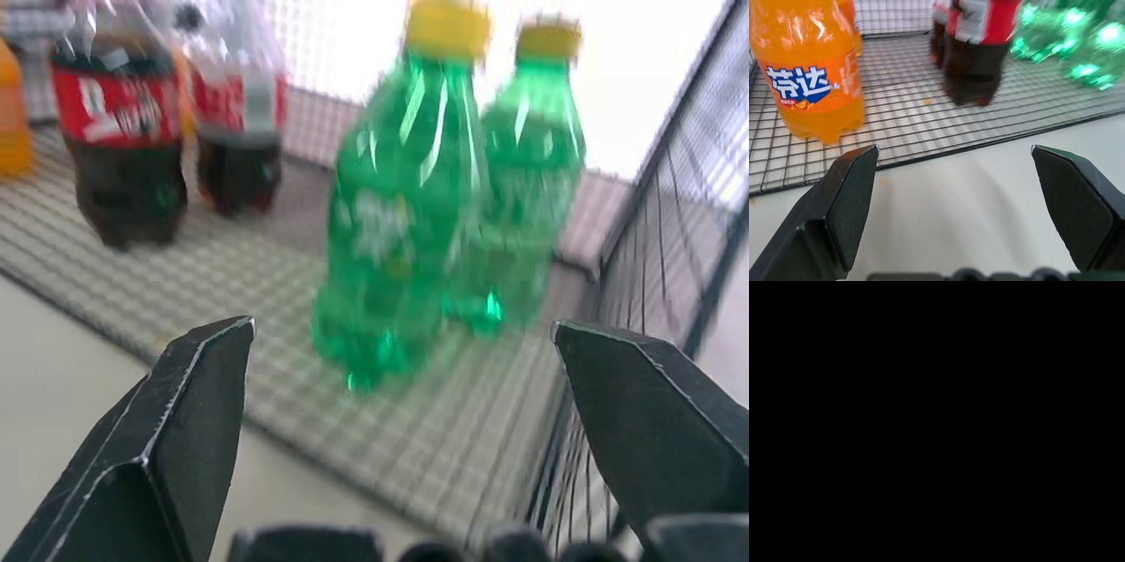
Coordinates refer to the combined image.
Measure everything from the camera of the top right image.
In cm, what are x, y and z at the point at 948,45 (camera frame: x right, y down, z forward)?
(1.1, -9.2, 22.1)

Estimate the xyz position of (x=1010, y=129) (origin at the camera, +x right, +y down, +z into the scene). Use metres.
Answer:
(0.071, -0.011, 0.225)

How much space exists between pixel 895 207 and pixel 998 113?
0.15 m

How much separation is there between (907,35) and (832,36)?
10.53 inches

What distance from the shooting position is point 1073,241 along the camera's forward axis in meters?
0.07

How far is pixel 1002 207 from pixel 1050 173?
8.0 centimetres

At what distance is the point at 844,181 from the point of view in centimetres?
7.1

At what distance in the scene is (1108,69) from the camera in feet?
0.89

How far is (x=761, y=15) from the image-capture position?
0.14m

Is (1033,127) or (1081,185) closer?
(1081,185)

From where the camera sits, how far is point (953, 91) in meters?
0.24

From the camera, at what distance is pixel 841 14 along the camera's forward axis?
15.1 cm

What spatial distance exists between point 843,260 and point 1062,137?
0.710ft

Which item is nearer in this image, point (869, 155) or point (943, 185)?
point (869, 155)

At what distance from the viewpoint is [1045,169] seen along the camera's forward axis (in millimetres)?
94

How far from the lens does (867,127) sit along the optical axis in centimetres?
21.7
